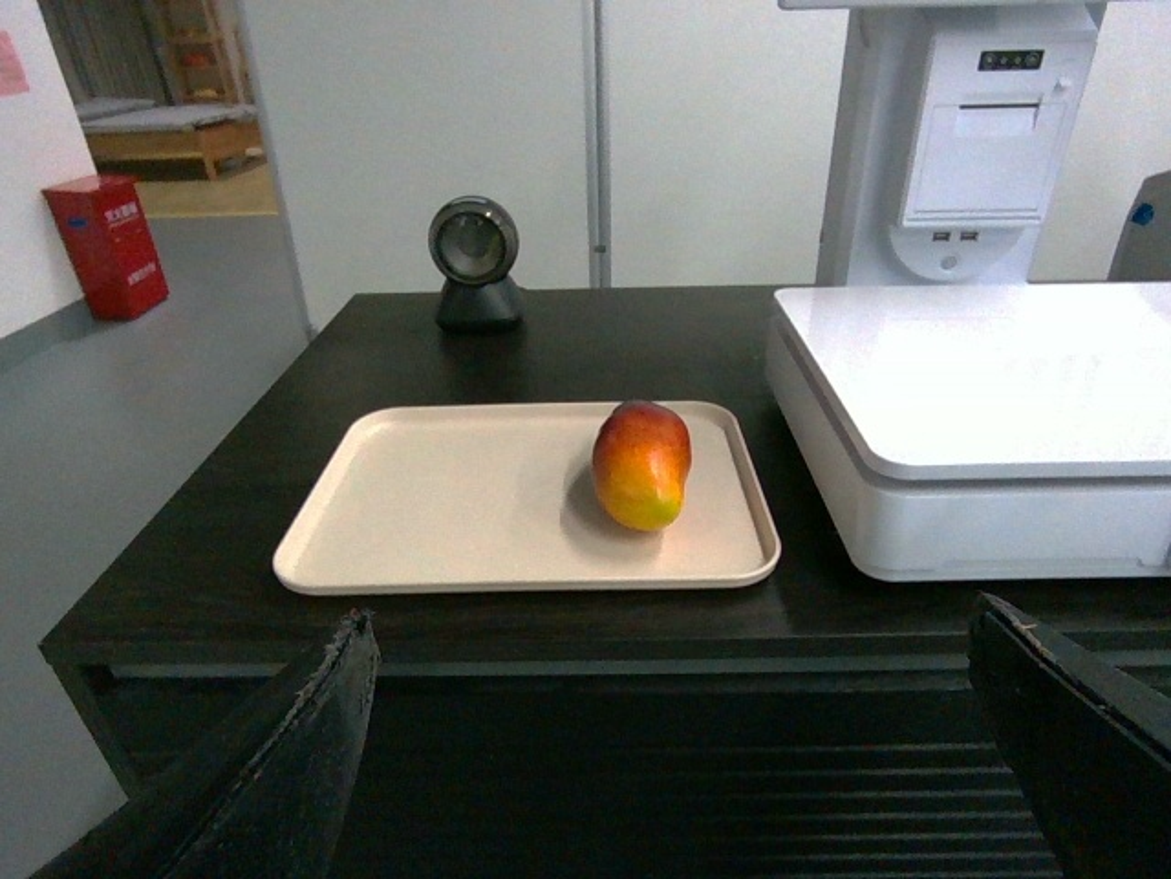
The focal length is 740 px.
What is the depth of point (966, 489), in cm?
37.3
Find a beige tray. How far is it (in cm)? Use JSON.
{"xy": [456, 520], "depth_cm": 48.2}
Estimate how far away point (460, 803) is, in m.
0.43
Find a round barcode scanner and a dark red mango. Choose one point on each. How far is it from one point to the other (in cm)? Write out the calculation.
Round barcode scanner: at (474, 264), depth ≈ 75.8 cm
Dark red mango: at (641, 466), depth ≈ 44.1 cm
Difference in the image plane ≈ 25.5 cm
Depth difference = 75.8 - 44.1 = 31.7 cm
Total distance = sqrt(difference in the image plane^2 + depth difference^2) = sqrt(25.5^2 + 31.7^2) = 40.7 cm
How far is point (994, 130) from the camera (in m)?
0.58
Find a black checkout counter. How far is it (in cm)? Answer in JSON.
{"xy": [204, 568], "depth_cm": 44.8}
